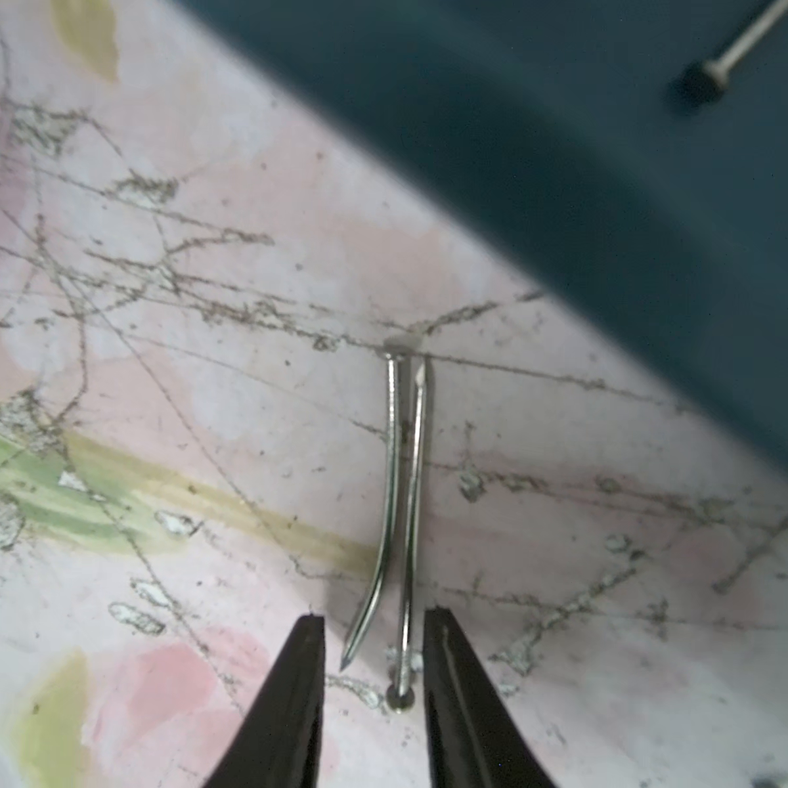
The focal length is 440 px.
* **end effector lateral offset to the nail at [706, 80] (cm; use signs: + is right):** 5
